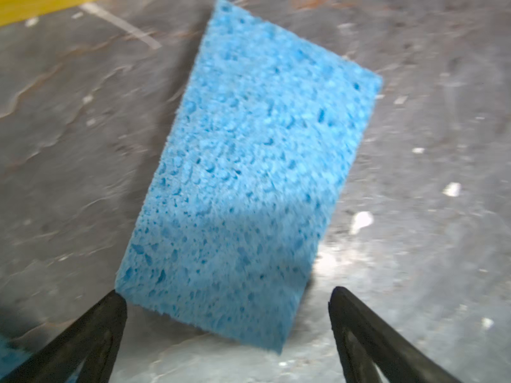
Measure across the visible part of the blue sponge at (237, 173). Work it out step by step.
True size ~ 7.3 cm
Opposite edges: (165, 147), (332, 209)
Apparent size = sqrt((332 - 165)**2 + (209 - 147)**2) = 178 px
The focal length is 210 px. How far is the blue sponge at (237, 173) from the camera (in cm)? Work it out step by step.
Distance from the camera = focal length * true size / apparent size = 210 * 7.3 / 178 = 8.6 cm
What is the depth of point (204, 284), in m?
0.09
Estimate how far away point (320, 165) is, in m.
0.09
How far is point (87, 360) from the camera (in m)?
0.08
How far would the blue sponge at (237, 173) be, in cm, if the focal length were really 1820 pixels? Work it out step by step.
Distance from the camera = focal length * true size / apparent size = 1820 * 7.3 / 178 = 74.6 cm
